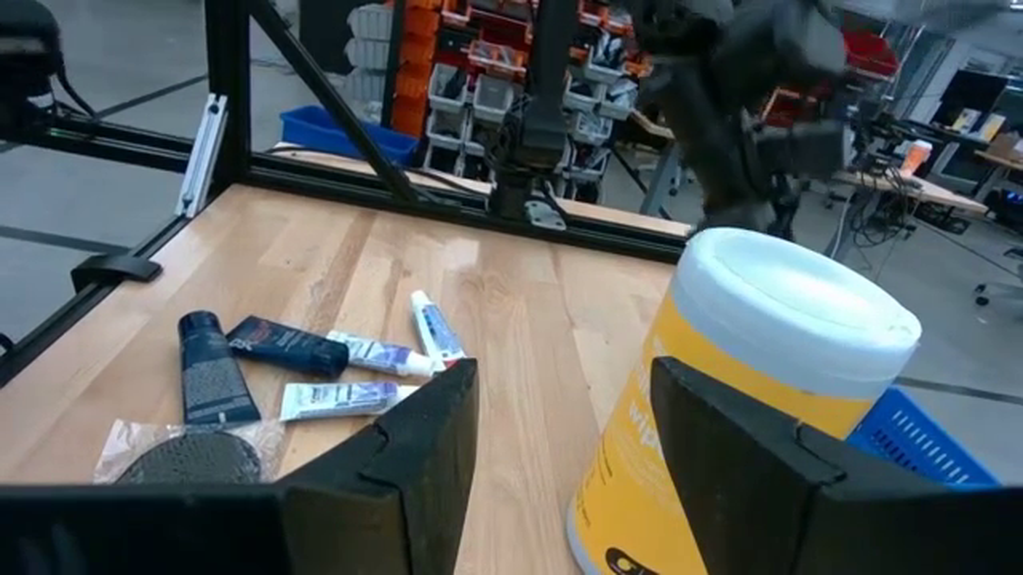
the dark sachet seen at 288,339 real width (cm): 3.3
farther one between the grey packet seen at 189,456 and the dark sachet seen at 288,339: dark sachet
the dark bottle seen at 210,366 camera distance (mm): 367
